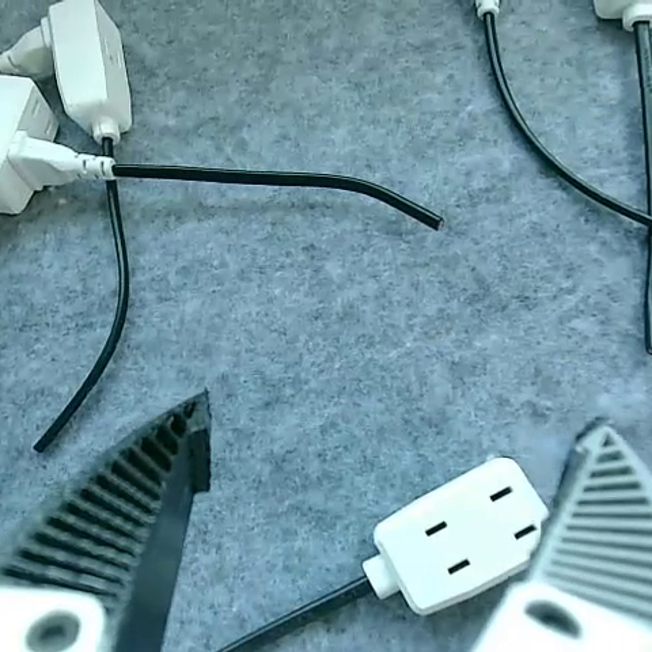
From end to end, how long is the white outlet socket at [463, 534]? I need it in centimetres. 5.6
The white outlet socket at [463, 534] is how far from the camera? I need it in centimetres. 18.0
